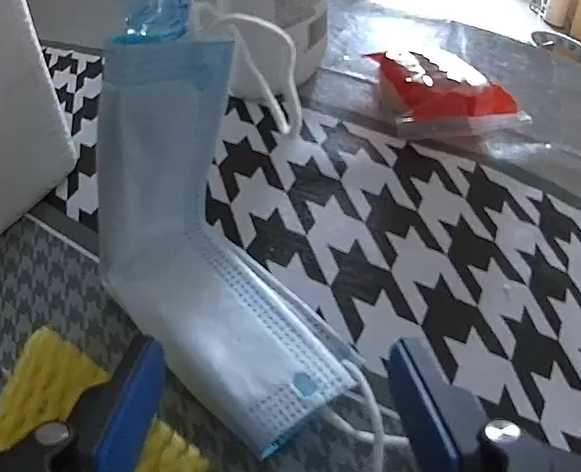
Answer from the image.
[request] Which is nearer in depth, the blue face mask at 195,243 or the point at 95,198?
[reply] The nearer one is the blue face mask at 195,243.
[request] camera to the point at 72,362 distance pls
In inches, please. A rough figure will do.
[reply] That's 5 inches.
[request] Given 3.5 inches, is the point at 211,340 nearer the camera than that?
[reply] Nope
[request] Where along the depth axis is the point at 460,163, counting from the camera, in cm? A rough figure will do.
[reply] I'd say 20 centimeters.
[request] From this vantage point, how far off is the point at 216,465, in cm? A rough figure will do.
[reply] Approximately 12 centimeters.
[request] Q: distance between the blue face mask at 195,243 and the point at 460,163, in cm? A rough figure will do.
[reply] About 13 centimeters apart.
